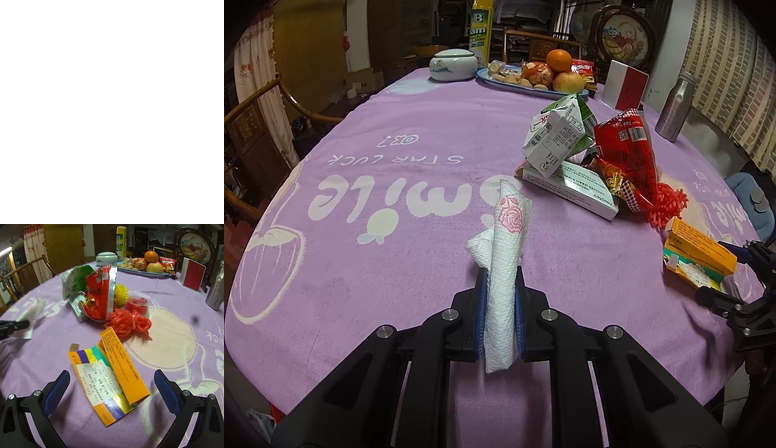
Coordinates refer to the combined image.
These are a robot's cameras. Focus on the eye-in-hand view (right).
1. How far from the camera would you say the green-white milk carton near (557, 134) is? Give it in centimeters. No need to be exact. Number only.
16
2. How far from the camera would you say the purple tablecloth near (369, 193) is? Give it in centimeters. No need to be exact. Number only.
19
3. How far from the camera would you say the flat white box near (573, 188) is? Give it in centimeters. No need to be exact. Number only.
19
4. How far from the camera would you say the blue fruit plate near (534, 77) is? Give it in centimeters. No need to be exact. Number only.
44
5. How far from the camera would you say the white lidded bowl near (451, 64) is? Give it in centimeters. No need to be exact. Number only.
43
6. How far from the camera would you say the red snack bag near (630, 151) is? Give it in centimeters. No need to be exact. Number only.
18
